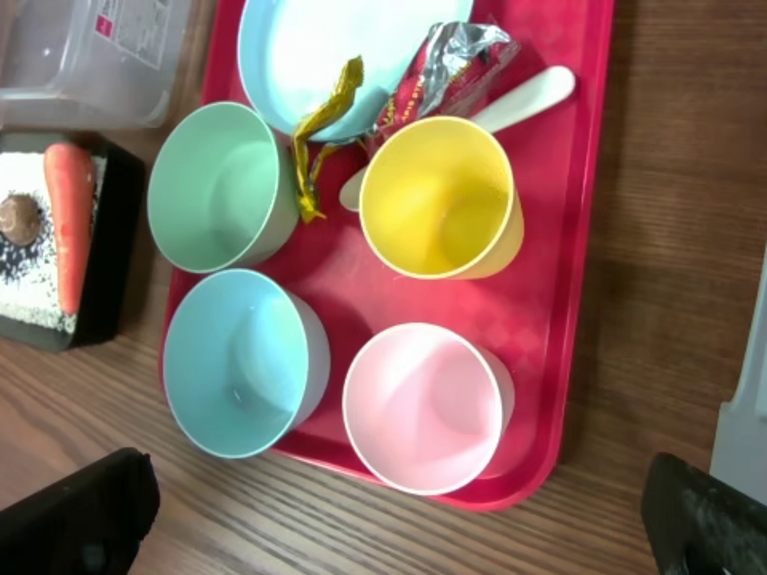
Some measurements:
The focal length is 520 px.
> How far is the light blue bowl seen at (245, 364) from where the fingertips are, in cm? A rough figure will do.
The light blue bowl seen at (245, 364) sits 31 centimeters from the gripper's fingertips.
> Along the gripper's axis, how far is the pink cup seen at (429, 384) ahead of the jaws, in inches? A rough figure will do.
The fingertips would come level with the pink cup seen at (429, 384) after a forward move of 7 inches.
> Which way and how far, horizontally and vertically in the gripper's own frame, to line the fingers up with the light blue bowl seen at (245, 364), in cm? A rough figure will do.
The in-plane displacement from the gripper axis to the light blue bowl seen at (245, 364) amounts to 11 centimeters left and 14 centimeters down.
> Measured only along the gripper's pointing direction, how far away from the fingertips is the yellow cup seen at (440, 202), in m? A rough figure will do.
Counting only the direction the gripper points, the yellow cup seen at (440, 202) is ahead of the jaw tips by 0.22 meters.
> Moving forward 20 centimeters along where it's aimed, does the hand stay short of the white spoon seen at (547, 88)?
Yep
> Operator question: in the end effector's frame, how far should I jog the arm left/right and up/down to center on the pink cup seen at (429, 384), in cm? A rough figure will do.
The alignment correction needed for the pink cup seen at (429, 384) in the gripper's frame is 2 centimeters right and 11 centimeters down.
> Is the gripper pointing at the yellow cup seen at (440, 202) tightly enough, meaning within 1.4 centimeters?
Nope
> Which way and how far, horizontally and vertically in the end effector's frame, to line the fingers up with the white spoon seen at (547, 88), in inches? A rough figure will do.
In the gripper frame, pointing the fingers straight at the white spoon seen at (547, 88) calls for a shift of 3 inches right and 2 inches up.
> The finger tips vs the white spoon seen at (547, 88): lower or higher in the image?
In the image, the finger tips appear lower than the white spoon seen at (547, 88).
